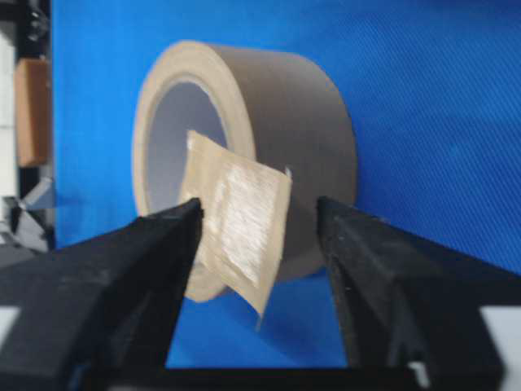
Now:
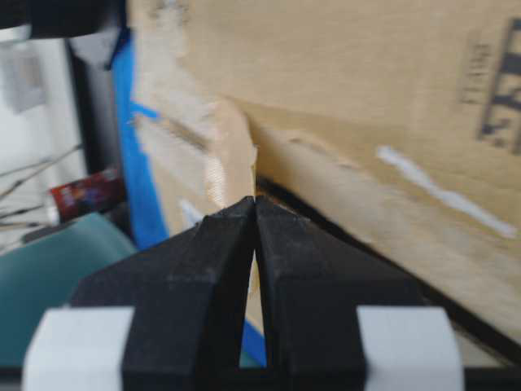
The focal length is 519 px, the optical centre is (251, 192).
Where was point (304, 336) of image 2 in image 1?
on the gripper
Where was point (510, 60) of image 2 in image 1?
out of view
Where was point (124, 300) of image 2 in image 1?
on the gripper
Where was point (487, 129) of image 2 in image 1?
out of view
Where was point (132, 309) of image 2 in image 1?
on the gripper
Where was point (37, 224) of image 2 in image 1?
out of view
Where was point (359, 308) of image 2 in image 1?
on the gripper
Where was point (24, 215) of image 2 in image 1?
out of view
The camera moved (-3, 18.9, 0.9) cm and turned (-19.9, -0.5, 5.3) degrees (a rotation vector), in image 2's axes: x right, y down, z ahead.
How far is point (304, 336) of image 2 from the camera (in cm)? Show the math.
Same point in image 1: it moves with the camera, so can't triangulate
Depth by eye ≈ 6.6 cm
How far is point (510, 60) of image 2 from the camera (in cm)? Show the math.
Same point in image 1: out of view, so can't triangulate
Depth by eye ≈ 10.7 cm
